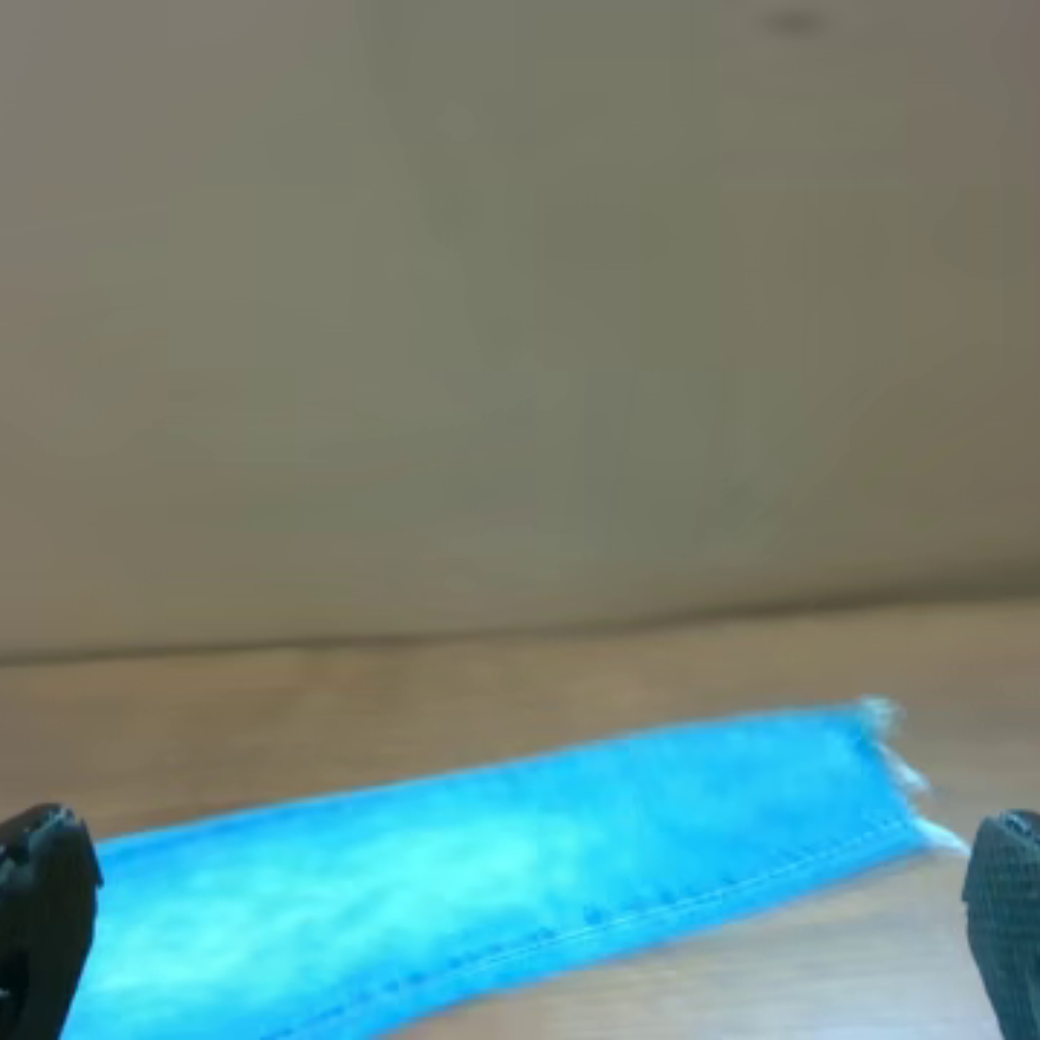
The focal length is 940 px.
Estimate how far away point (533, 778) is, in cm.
73.9
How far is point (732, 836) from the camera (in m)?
0.664
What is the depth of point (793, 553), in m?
0.746
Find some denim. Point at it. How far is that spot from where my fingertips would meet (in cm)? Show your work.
Where the fingertips would meet: at (527, 860), depth ≈ 9.5 cm
Denim: at (310, 920), depth ≈ 70.4 cm
Forward = object depth - fingertip depth = 70.4 - 9.5 = 60.9 cm
Right of the fingertips ≈ -16.5 cm
Down from the fingertips ≈ 27.0 cm
Total distance = √(forward² + right² + down²) = √(60.9² + (-16.5)² + 27.0²) = 68.6 cm
